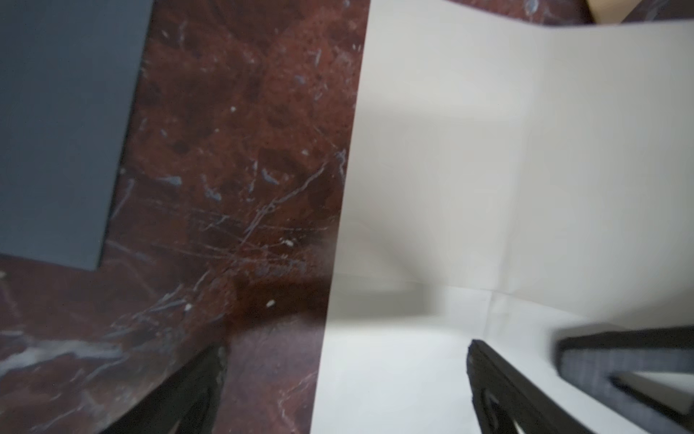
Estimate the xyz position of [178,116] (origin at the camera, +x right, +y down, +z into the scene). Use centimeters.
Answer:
(-5.6, -3.1, 8.1)

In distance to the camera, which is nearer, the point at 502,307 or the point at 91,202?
the point at 91,202

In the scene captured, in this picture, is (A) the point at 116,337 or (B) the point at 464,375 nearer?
(A) the point at 116,337

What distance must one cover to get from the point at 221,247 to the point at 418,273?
0.280 feet

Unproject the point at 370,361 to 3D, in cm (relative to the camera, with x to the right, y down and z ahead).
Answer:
(1.2, 6.7, 11.9)

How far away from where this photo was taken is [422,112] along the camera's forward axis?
9.8 cm

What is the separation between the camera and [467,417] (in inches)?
5.61

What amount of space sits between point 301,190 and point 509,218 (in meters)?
0.100

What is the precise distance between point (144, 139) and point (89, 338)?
0.072 metres

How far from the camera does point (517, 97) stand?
10.5 cm

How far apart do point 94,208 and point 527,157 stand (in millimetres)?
172

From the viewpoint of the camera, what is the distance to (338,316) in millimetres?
110

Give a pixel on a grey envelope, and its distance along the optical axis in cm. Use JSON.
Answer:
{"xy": [56, 131], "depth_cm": 7.4}

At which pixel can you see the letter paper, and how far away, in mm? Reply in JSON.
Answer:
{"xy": [431, 187], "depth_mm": 106}

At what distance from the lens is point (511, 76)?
10.3cm

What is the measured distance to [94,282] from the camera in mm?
86

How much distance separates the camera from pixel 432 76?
0.315ft

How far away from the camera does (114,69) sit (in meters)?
0.074
